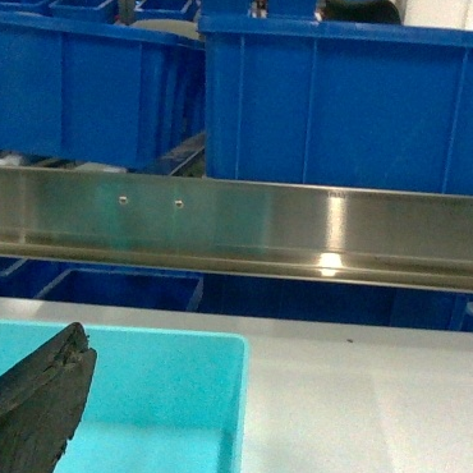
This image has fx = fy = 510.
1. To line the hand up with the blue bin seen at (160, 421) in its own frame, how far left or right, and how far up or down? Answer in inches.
Move 3.7 in left and 11.5 in down.
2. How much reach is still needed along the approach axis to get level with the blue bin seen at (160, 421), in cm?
That'd be 21.4 cm.
